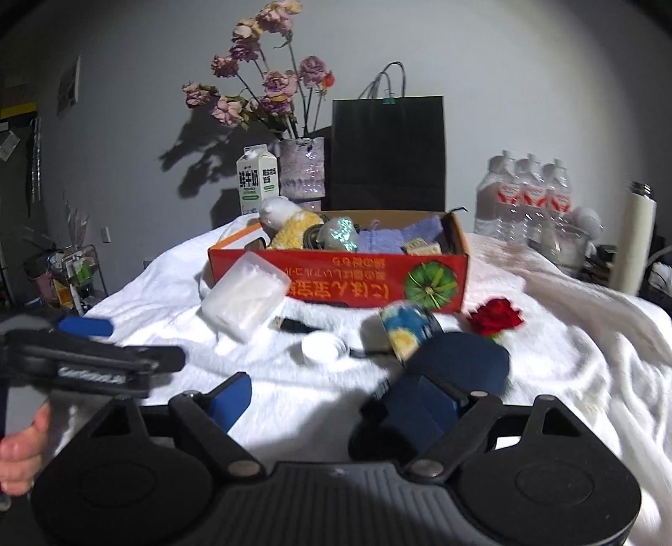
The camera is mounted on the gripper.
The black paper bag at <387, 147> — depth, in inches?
Somewhere near 22.9 inches.

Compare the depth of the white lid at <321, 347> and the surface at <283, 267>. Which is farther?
The surface at <283, 267> sits farther back.

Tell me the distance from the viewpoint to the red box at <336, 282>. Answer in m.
0.348 meters from the camera.

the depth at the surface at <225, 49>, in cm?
It's 67.8 centimeters away.

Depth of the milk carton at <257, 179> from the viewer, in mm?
648 millimeters or so.

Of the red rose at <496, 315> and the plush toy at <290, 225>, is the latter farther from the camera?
yep

